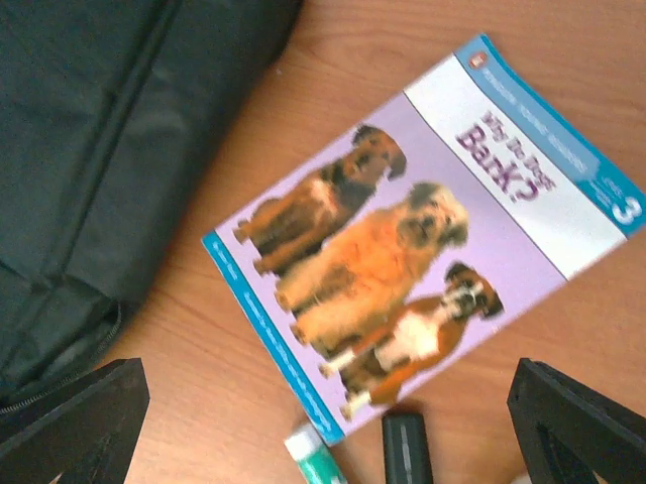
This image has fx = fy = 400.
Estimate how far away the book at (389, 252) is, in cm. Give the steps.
Actual size ≈ 22.9 cm
Opposite edges: (263, 343), (569, 125)
Apparent size = √((569 - 263)² + (343 - 125)²) = 376 px
Depth = focal length × actual size / apparent size = 400 × 22.9 / 376 = 24.4 cm
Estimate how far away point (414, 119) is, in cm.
25.7
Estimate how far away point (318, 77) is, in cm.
27.7
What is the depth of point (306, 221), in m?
0.256
